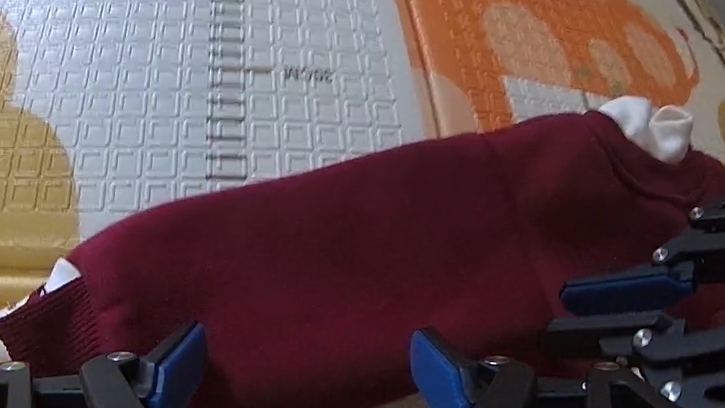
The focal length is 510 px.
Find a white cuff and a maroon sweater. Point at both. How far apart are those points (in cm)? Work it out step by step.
White cuff: at (652, 126), depth ≈ 29.0 cm
Maroon sweater: at (363, 268), depth ≈ 21.7 cm
Gap across the image ≈ 23.1 cm
Depth gap = 29.0 − 21.7 = 7.3 cm
Total distance = √(gap across the image² + depth gap²) = √(23.1² + 7.3²) = 24.2 cm
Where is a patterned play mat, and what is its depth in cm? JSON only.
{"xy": [147, 20], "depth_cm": 27.5}
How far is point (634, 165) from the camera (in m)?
0.276
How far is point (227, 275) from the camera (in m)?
0.199
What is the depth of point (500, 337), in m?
0.209
